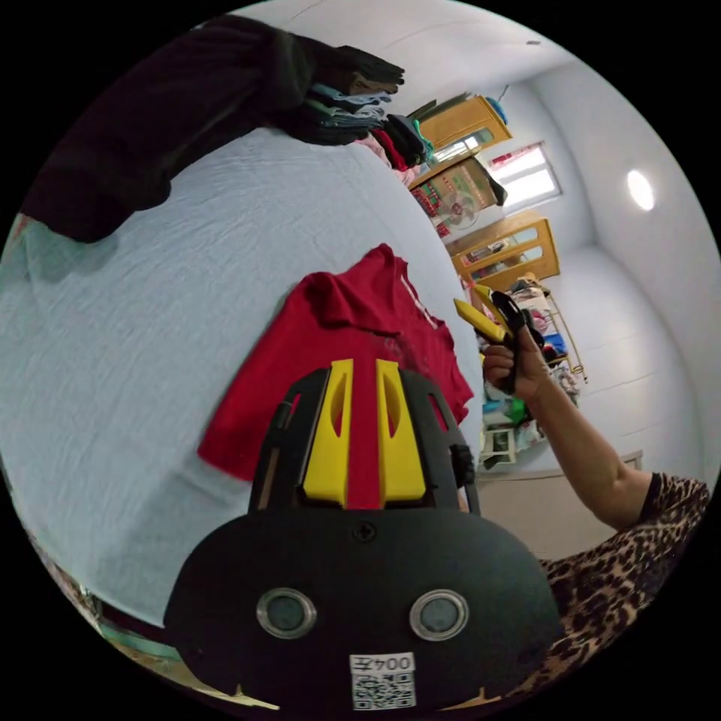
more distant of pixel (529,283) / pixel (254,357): pixel (529,283)
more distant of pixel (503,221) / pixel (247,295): pixel (503,221)
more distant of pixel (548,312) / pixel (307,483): pixel (548,312)
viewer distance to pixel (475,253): 301 cm
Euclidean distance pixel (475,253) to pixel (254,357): 398 cm
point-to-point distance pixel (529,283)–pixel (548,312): 53 cm
